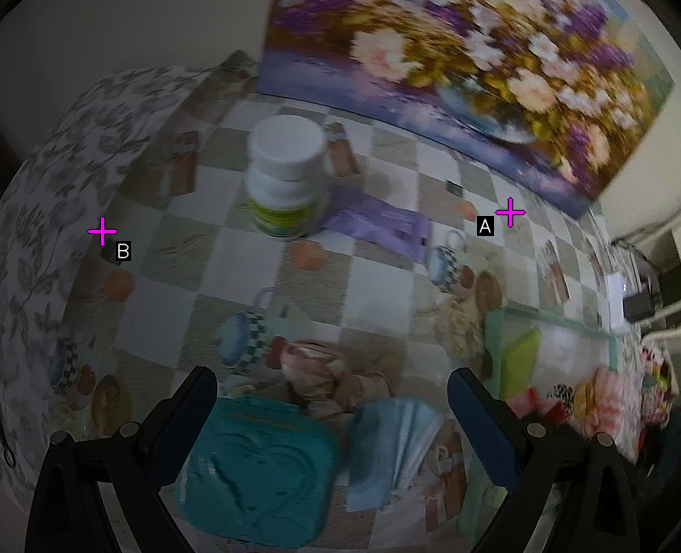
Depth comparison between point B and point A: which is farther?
point A
